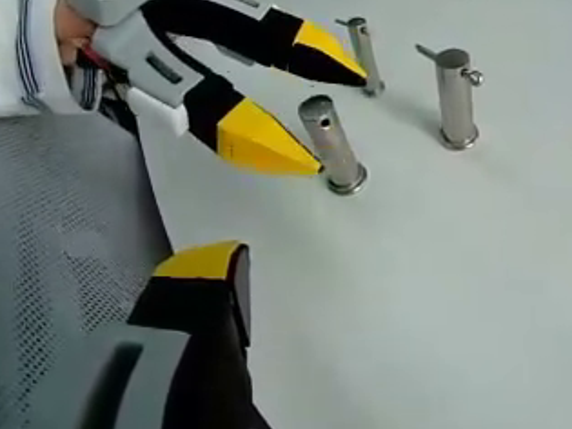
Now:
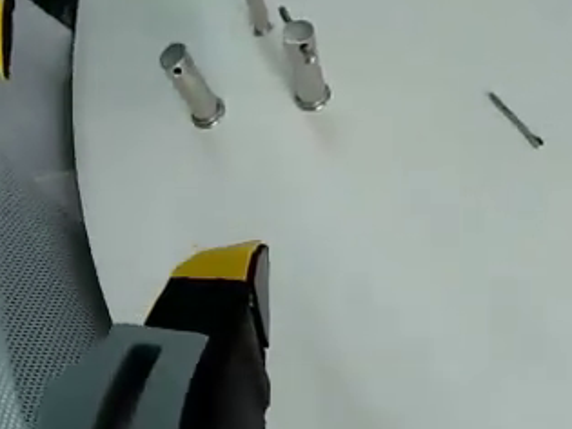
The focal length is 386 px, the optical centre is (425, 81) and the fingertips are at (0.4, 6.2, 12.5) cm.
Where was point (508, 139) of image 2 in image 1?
out of view
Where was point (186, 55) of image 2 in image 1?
[331, 107]
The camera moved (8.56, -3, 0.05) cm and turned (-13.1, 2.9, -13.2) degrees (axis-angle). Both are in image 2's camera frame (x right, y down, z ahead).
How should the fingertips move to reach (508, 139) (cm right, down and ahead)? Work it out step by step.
In image 1: out of view, so can't triangulate
Estimated depth: about 25.0 cm
Right of the camera = (x - centre x) * depth / focal length = (508 - 425) * 25.0 / 386 = 5.4 cm
Down from the camera = (y - centre y) * depth / focal length = (139 - 81) * 25.0 / 386 = 3.8 cm
From the fingertips = (right, down, depth) - fingertips = (5.4, 3.8, 25.0) - (0.4, 6.2, 12.5) = (5.0, -2.4, 12.5) cm
Would the fingertips close on that exact spot? no
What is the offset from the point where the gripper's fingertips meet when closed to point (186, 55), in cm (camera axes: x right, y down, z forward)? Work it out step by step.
In image 1: (331, 107)
Lens distortion: too large to triangulate
Estimated depth: about 19.2 cm
Right of the camera: about -13.9 cm
Down from the camera: about -1.5 cm
From the fingertips = (right, down, depth) - fingertips = (-13.9, -1.5, 19.2) - (0.4, 6.2, 12.5) = (-14.3, -7.7, 6.7) cm
Would the fingertips close on that exact spot? no
